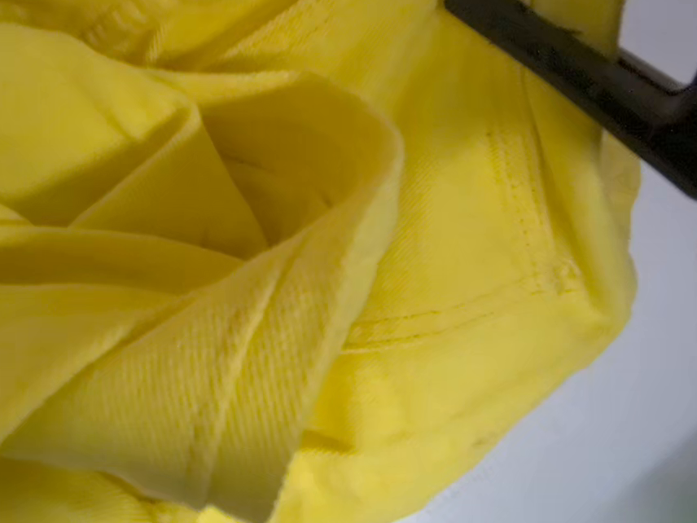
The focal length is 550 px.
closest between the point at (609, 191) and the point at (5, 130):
point at (5, 130)
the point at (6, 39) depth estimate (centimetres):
14.0
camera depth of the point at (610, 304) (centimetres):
20.1
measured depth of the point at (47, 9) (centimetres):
14.9
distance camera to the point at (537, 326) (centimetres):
20.0
